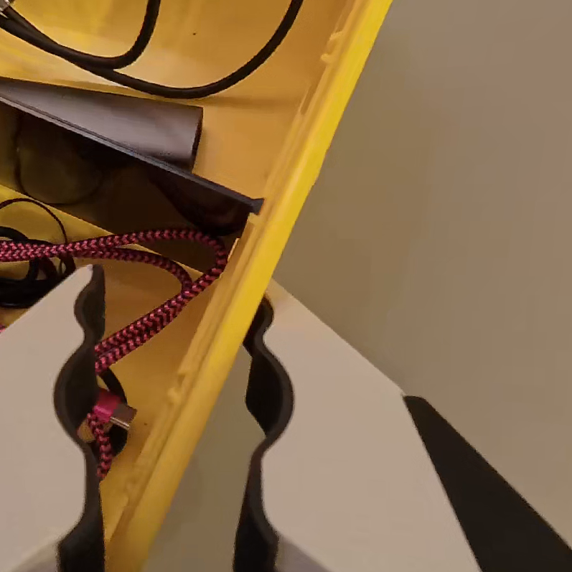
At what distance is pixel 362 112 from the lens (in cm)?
24.1

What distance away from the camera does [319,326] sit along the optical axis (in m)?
0.113

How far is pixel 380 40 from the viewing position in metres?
0.250

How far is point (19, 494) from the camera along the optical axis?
6.8 cm

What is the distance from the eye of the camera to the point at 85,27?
0.745 ft

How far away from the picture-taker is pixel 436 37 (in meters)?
0.254

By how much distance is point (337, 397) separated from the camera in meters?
0.095

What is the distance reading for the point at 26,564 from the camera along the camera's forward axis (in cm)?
6.0

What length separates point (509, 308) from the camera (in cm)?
22.8
